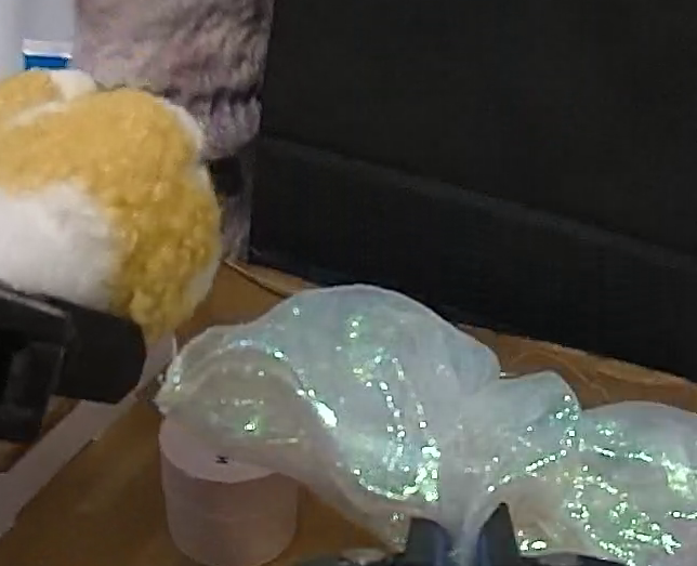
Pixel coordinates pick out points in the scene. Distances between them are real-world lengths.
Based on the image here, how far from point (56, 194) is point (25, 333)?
62 mm

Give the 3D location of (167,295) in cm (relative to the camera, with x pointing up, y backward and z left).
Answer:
(-0.3, -17.4, 4.0)

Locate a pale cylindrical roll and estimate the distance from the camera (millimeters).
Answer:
(232, 515), 295 millimeters

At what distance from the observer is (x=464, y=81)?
34.9cm

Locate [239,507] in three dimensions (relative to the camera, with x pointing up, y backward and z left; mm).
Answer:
(-83, -294, 42)

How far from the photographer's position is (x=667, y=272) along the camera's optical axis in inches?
13.13

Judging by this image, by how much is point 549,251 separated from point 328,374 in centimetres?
23.5

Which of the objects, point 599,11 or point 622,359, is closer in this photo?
point 599,11

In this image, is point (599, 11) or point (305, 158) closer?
point (599, 11)

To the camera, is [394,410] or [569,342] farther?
[569,342]

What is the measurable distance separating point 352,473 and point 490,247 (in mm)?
250

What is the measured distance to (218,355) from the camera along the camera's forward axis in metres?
0.149

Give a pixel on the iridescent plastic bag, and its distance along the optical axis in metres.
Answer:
(448, 429), 0.138 metres

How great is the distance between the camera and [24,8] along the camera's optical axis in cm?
62.1

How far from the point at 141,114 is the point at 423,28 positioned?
0.680ft

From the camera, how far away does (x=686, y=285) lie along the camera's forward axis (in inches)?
13.04

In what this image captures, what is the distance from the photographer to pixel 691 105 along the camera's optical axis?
30.4cm

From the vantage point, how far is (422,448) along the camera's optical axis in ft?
0.445

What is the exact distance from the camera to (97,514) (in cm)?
33.1
